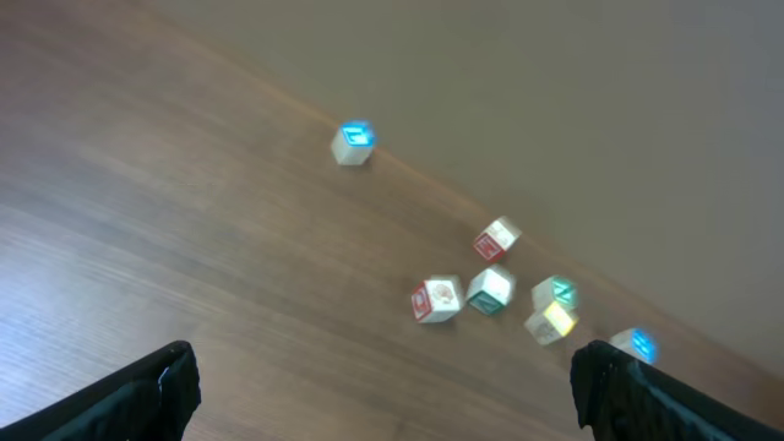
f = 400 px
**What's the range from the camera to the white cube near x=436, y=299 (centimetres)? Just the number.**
34.9

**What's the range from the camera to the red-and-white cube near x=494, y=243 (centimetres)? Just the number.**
43.2

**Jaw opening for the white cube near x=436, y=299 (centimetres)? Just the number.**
4.5

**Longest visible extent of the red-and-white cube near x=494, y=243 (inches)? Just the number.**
2.0

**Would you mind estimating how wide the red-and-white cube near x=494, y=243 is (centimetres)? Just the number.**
3.3

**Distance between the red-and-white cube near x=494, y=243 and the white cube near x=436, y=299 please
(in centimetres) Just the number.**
11.8

